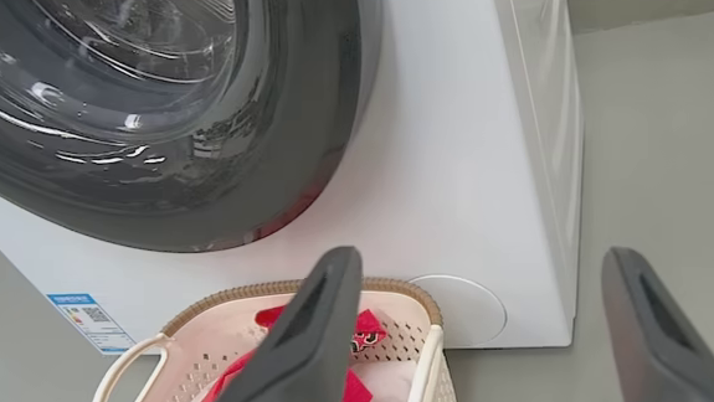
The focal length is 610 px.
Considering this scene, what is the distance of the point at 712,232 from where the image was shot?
64.5 centimetres

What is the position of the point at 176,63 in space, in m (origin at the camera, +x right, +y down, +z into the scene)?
(-0.147, -0.115, 0.549)

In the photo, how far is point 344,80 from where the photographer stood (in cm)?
41.4

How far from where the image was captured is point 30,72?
582 mm

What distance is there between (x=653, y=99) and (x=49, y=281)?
84.8 cm

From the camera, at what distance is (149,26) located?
1.775 ft

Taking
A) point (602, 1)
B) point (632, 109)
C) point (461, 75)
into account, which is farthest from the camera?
point (602, 1)

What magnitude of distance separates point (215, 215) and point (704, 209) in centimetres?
54.6

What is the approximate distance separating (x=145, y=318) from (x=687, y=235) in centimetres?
62.8

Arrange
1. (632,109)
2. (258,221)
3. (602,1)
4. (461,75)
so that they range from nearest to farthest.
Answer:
(461,75) → (258,221) → (632,109) → (602,1)

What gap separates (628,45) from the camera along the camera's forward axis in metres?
1.06

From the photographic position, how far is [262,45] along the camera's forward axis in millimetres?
437

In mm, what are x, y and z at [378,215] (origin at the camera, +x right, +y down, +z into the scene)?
(19, 12, 530)

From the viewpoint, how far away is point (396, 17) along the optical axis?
1.345 ft

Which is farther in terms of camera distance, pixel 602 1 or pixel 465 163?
pixel 602 1

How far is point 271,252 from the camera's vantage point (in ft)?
1.97

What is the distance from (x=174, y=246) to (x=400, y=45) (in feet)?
0.93

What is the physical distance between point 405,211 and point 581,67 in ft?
2.28

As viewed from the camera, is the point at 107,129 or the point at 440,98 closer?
the point at 440,98

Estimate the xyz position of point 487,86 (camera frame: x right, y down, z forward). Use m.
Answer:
(0.090, -0.080, 0.420)

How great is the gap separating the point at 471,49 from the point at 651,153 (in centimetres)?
51.2

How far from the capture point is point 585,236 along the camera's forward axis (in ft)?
2.35

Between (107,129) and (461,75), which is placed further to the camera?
(107,129)
